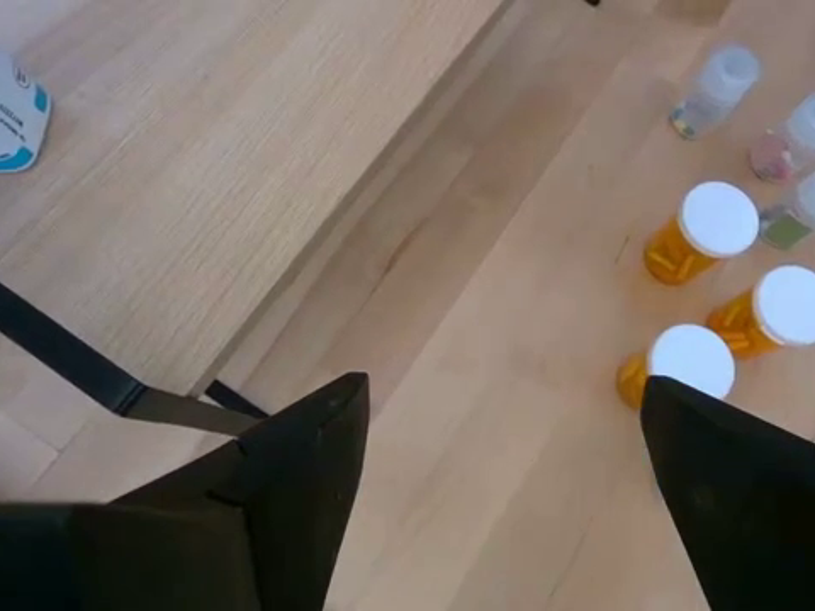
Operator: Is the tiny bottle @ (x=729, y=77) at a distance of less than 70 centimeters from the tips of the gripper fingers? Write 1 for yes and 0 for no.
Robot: 1
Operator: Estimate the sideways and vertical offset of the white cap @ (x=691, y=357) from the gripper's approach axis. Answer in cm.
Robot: right: 11.0 centimeters, down: 6.2 centimeters
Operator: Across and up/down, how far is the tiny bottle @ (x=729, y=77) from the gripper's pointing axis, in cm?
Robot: right: 16.0 centimeters, up: 7.7 centimeters
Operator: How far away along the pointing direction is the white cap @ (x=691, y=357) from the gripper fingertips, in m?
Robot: 0.159 meters
